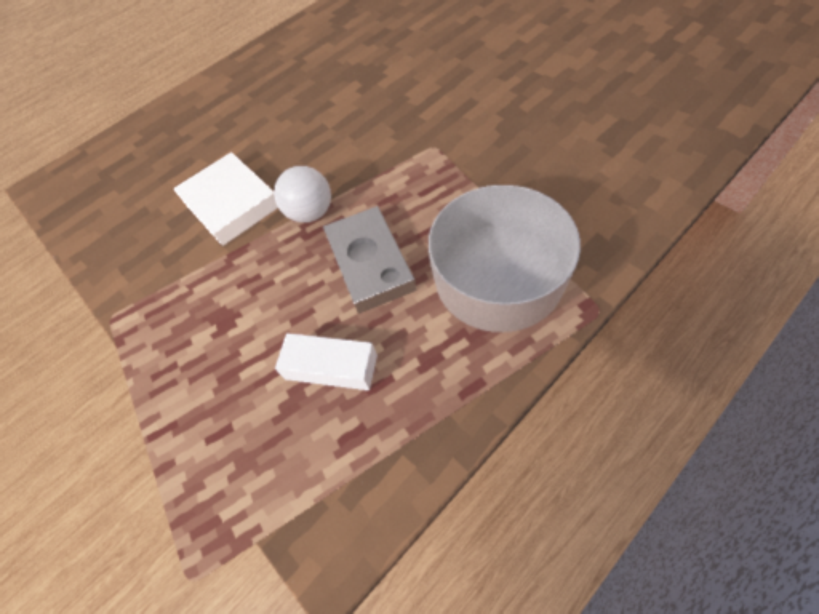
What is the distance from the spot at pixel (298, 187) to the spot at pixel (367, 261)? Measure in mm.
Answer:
119 mm.
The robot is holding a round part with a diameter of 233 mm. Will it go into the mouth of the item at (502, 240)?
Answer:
No.
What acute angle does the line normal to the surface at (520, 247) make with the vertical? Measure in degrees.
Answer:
0°.
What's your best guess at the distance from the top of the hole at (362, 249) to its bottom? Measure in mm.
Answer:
10 mm.
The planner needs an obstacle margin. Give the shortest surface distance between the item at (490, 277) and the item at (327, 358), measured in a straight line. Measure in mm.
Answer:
88 mm.
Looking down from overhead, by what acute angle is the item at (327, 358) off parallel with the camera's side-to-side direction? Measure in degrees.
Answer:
10°.
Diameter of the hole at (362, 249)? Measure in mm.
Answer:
35 mm.
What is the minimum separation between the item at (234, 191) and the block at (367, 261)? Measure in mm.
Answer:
92 mm.
